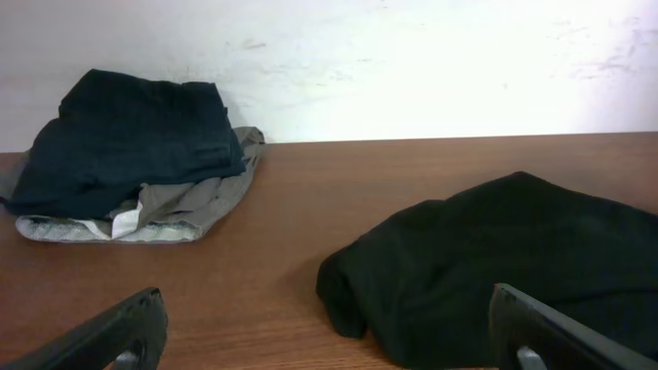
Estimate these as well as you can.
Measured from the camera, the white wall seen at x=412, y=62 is 57.1cm away.
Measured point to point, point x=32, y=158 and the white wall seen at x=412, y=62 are 56.2cm apart.
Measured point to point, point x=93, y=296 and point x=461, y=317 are 33.2cm apart.
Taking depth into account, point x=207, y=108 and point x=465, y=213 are 39.2cm apart.
